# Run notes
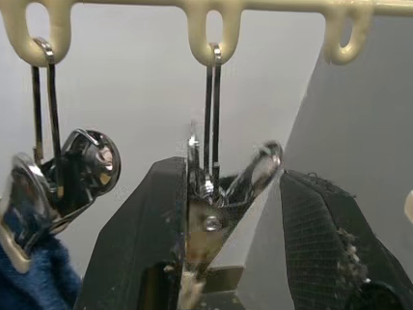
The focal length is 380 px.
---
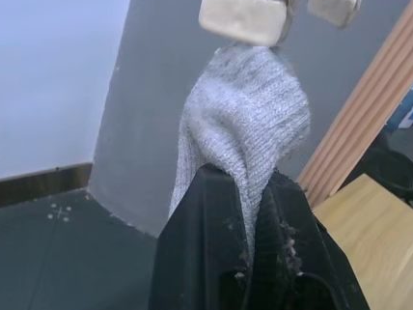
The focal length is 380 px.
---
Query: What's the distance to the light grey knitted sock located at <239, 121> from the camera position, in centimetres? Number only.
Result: 8.2
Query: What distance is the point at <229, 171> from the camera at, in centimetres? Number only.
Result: 7.8
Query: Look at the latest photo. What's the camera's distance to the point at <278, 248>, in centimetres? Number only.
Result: 6.6
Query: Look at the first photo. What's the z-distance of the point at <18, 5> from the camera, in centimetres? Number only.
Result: 9.9
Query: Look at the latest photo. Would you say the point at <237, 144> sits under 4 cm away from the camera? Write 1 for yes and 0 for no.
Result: 0
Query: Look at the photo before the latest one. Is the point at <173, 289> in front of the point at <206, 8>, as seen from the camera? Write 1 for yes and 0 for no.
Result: 1
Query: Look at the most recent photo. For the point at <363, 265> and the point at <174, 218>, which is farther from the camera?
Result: point at <363, 265>
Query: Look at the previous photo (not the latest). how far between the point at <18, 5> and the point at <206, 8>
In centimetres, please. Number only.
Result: 5.2
